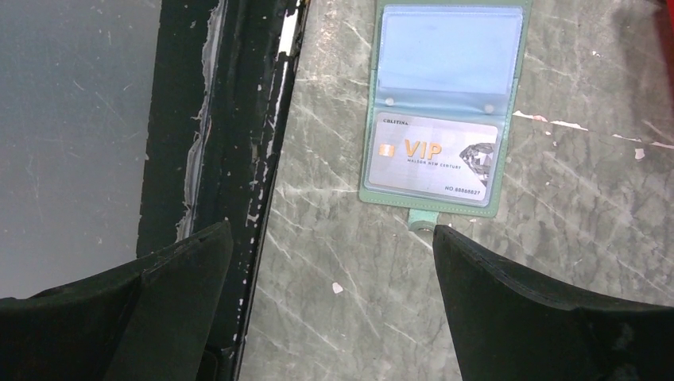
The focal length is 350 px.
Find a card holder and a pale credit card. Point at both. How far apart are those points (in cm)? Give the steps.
Card holder: at (447, 51), depth ≈ 23.9 cm
Pale credit card: at (434, 158), depth ≈ 25.4 cm
Gap in the image plane ≈ 7.4 cm
Depth gap = 25.4 - 23.9 = 1.5 cm
Straight-line distance = sqrt(gap in the image plane^2 + depth gap^2) = sqrt(7.4^2 + 1.5^2) = 7.6 cm
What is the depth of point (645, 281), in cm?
24.7
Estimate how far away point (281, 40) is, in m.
0.273
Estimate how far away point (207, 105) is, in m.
0.290
